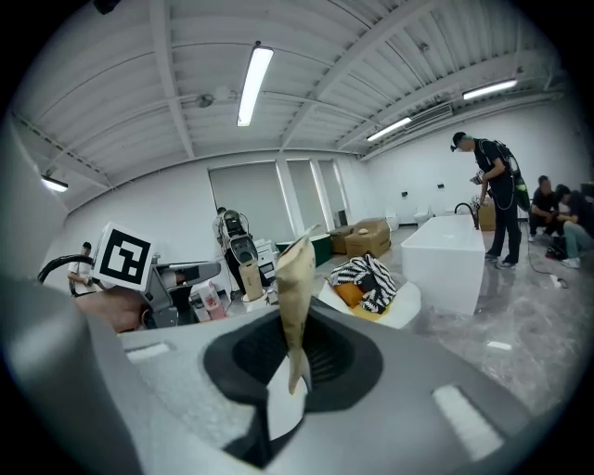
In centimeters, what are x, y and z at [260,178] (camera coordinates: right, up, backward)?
(-86.6, 139.1, -311.5)

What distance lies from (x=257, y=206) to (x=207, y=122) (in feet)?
6.279

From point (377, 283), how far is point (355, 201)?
3.675 m

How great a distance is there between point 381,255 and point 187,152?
13.491 feet

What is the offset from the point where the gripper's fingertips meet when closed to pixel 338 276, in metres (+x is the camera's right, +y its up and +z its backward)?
(0.389, -0.305, -1.138)

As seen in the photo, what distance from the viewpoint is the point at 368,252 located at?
123.3 centimetres

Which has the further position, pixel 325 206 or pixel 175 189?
pixel 325 206

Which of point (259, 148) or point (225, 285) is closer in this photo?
point (225, 285)

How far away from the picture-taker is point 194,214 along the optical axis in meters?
2.389

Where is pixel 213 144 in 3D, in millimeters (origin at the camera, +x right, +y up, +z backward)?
(-1672, 1857, -2245)

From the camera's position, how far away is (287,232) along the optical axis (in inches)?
134.60

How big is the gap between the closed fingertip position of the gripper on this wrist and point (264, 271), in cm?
257.7

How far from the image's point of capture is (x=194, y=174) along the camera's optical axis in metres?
2.351

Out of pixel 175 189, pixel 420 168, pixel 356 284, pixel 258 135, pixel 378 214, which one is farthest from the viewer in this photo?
pixel 378 214

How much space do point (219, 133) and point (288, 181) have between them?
1.823 meters

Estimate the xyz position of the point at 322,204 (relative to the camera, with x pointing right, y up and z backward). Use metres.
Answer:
(0.700, 0.901, -3.754)

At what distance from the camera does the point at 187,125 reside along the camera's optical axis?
150.3 centimetres

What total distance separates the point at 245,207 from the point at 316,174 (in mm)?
2105

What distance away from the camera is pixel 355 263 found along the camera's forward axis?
1258 millimetres

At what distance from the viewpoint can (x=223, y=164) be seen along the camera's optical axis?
2.620m

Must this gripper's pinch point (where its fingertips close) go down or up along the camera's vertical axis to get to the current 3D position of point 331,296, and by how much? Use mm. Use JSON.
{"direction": "down", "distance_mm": 481}

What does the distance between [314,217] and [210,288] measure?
3477 millimetres

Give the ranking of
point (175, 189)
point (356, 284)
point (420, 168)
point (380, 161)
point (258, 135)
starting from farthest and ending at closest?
point (380, 161) → point (420, 168) → point (258, 135) → point (175, 189) → point (356, 284)

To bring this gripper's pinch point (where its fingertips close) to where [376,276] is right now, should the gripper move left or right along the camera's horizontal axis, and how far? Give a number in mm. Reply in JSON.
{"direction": "right", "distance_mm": 694}

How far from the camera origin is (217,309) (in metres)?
0.336

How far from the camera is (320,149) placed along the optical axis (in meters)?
3.450

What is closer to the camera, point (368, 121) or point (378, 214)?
point (368, 121)
